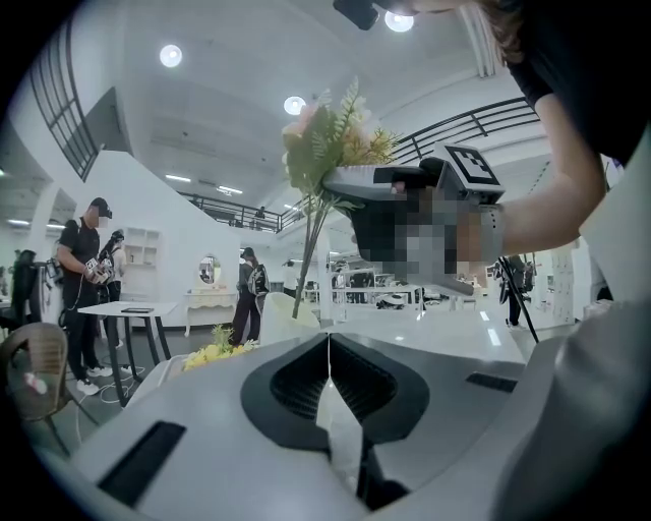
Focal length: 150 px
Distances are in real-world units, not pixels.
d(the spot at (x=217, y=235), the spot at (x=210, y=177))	340 cm.
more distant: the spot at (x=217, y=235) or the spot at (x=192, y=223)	The spot at (x=217, y=235).
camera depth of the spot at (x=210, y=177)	439 cm.
